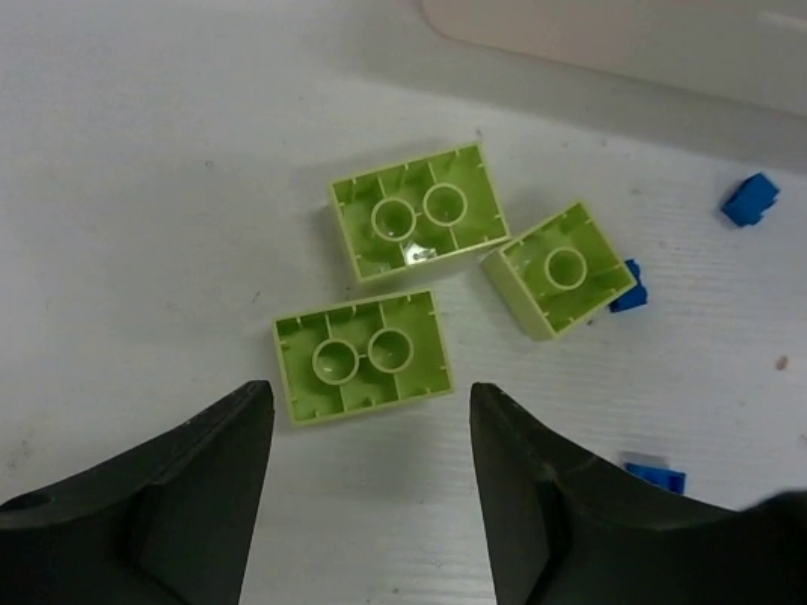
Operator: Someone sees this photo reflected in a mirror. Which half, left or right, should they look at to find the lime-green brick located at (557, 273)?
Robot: Left.
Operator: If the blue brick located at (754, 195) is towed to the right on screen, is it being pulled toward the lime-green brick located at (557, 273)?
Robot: No.
